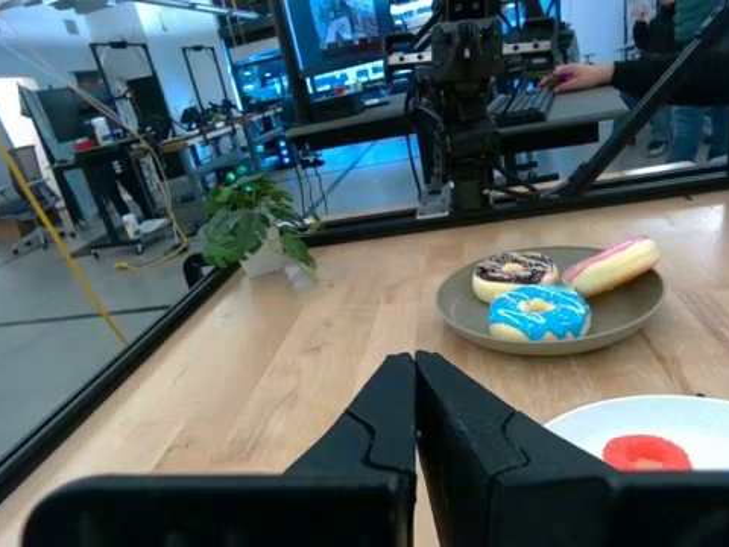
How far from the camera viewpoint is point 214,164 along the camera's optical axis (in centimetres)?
461.3

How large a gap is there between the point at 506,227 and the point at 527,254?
0.205 m

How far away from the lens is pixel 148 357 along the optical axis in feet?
1.833

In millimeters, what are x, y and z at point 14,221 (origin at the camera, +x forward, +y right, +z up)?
(5030, -3625, 541)

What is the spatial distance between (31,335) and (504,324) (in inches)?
136.04

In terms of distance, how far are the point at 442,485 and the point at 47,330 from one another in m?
3.622

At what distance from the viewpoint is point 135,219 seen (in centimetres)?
445.3

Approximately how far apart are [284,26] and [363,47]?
33.4 cm

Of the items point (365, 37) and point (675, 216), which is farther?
point (365, 37)

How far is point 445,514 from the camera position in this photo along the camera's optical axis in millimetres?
79

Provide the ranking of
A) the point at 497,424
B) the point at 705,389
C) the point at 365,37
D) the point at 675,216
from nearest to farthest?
the point at 497,424 → the point at 705,389 → the point at 675,216 → the point at 365,37

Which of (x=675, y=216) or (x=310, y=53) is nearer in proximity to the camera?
(x=675, y=216)

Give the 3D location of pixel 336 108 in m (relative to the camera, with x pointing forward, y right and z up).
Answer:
(1.336, -0.076, 0.446)

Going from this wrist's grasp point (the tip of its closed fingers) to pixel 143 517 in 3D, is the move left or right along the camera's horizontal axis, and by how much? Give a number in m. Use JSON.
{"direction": "left", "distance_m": 0.026}

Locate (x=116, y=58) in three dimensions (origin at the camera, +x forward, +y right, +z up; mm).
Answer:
(4620, -2348, 2031)

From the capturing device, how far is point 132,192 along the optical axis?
14.493ft

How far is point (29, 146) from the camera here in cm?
442.9

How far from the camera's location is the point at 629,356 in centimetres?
38.5

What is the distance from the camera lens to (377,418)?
0.072 metres

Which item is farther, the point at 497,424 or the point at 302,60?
the point at 302,60

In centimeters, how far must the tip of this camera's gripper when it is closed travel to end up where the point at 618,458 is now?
21.7

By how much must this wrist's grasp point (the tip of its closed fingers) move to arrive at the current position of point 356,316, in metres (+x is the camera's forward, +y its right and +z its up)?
(0.441, -0.019, -0.028)

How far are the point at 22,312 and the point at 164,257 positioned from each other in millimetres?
1039

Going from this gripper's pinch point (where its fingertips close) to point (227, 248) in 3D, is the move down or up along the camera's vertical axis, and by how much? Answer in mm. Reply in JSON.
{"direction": "up", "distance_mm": 54}

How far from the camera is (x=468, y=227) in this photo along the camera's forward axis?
75.3cm

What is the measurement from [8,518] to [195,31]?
533.6cm

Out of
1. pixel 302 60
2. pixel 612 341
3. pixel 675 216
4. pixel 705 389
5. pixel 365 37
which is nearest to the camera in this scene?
pixel 705 389
